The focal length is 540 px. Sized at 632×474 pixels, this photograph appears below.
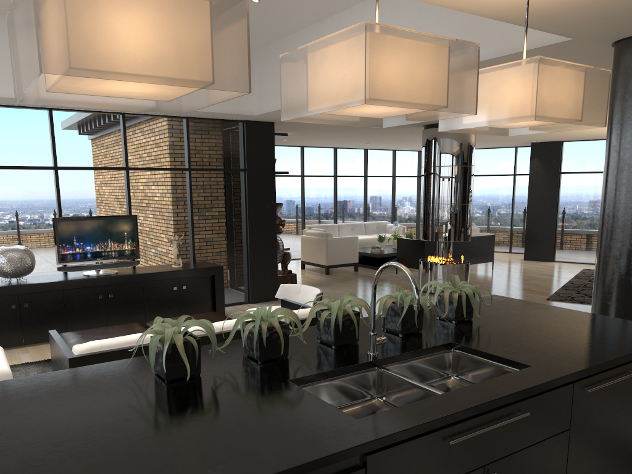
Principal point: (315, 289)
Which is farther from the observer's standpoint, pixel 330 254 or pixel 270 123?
pixel 330 254

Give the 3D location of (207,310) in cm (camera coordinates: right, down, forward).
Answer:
(-147, 29, 738)

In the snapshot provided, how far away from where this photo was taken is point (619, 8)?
3.03 m

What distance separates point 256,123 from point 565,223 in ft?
26.3

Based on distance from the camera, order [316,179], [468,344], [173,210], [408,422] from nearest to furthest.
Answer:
[408,422]
[468,344]
[173,210]
[316,179]

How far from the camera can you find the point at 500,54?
162 inches

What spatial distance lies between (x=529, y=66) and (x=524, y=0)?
0.89m

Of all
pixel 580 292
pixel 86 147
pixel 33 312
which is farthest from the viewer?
pixel 580 292

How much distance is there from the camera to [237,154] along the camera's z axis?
8038mm

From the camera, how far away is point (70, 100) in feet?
5.83

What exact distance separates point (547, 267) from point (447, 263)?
13.5 ft

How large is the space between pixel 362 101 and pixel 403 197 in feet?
45.2

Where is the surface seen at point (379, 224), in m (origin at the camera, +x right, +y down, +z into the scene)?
(1.69, -1.72, 14.43)

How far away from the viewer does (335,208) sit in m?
14.0

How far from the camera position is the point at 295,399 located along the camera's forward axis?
1.85 metres

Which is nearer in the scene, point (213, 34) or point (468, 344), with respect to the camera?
point (213, 34)

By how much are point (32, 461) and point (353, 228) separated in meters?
12.8

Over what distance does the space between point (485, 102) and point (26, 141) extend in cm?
593

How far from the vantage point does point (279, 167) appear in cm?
1292

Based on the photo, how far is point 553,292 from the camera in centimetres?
911

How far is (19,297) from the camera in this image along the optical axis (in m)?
6.10

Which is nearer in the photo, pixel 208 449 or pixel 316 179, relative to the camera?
pixel 208 449

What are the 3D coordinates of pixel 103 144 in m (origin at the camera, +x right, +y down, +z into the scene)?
(-2.72, -1.86, 7.00)
